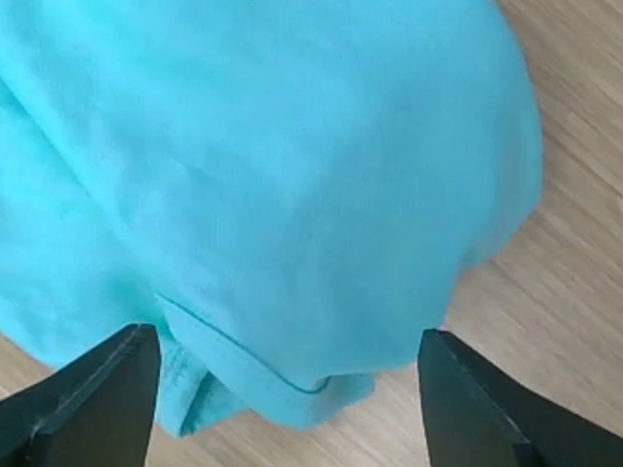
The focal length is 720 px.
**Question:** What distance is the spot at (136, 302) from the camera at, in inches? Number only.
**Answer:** 10.1

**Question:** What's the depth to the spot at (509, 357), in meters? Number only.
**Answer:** 0.257

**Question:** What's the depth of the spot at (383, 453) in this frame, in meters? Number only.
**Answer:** 0.264

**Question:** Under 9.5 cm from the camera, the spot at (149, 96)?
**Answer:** no

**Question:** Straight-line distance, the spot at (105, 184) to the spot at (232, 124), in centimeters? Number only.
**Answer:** 4.8

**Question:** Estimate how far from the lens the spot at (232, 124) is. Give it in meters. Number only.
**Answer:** 0.230

